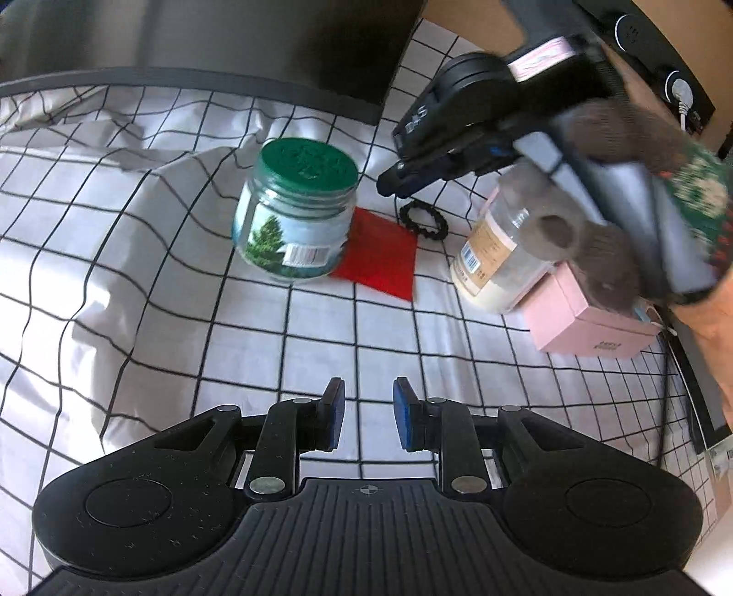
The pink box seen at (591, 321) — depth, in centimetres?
Around 25.6 centimetres

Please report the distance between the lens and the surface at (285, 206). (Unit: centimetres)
Around 18.5 centimetres

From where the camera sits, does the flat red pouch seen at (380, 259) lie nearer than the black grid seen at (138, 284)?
No

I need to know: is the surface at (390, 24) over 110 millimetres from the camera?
Yes

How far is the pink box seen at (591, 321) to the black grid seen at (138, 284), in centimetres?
Around 34.2 centimetres

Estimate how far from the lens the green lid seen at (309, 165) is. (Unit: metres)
Around 0.194 metres

